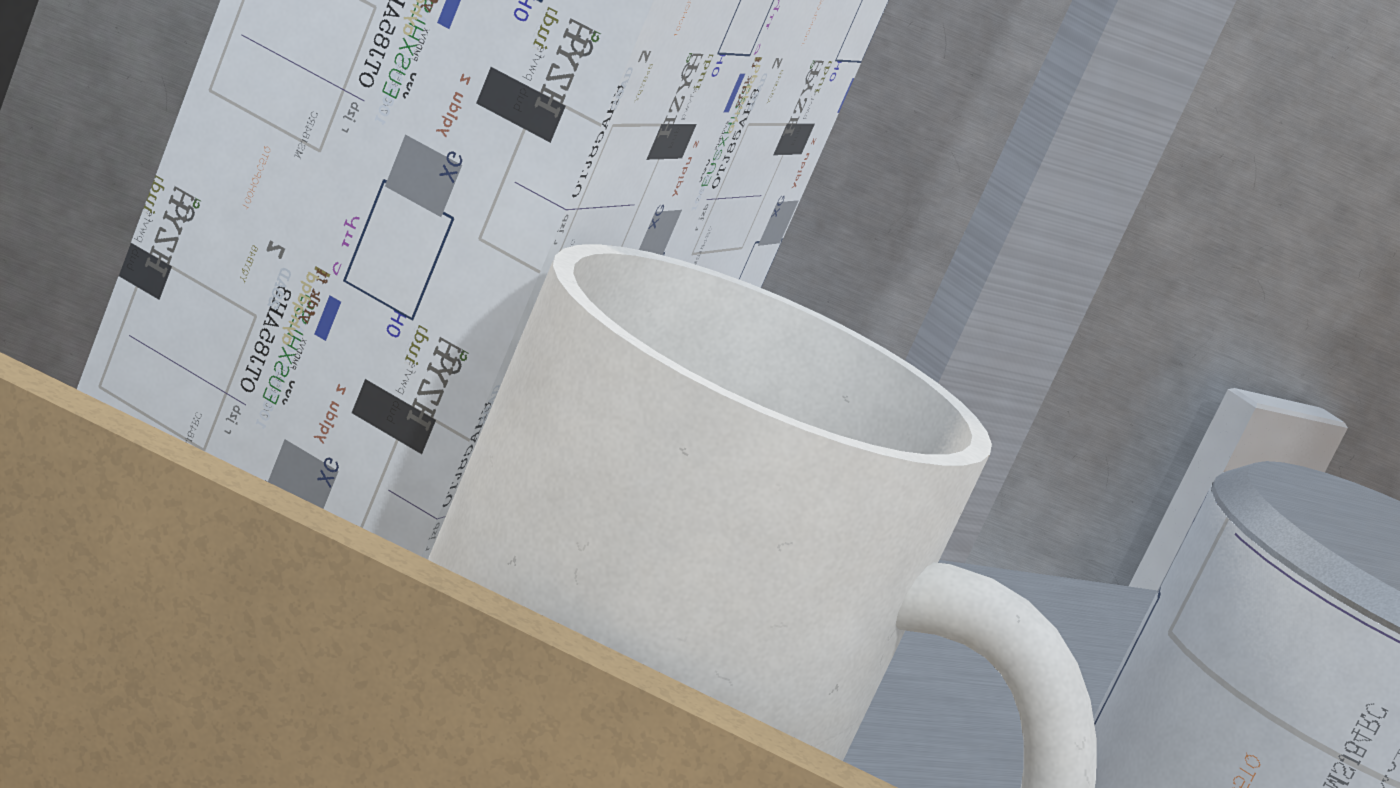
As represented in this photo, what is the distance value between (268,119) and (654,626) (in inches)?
4.42

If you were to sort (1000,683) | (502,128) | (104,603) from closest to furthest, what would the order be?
(104,603) → (502,128) → (1000,683)

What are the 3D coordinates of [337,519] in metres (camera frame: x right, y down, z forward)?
(-0.048, 0.017, 0.339)

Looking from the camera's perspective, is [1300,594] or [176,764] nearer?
[176,764]

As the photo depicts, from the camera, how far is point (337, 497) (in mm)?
401

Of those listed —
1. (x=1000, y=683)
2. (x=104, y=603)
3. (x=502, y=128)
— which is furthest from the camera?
(x=1000, y=683)

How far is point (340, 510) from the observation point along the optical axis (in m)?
0.401

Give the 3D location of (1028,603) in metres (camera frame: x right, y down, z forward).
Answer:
(0.045, 0.029, 0.354)

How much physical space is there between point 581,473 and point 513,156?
0.208ft

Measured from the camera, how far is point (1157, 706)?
0.412 m

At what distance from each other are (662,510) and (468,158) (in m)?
0.077

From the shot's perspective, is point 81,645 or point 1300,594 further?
point 1300,594

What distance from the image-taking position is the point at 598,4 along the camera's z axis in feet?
1.231

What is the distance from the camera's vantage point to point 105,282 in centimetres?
268.7

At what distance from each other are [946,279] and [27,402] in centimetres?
155.2

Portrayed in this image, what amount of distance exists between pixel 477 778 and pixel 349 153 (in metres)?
0.108

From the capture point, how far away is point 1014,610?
351 mm

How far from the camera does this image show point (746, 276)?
464 mm

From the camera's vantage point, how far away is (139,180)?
104.56 inches

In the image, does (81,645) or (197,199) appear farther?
(197,199)

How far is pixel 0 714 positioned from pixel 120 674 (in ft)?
0.062

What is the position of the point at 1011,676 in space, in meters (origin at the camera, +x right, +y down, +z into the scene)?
(0.042, 0.039, 0.351)

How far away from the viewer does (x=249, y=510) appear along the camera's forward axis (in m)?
0.334
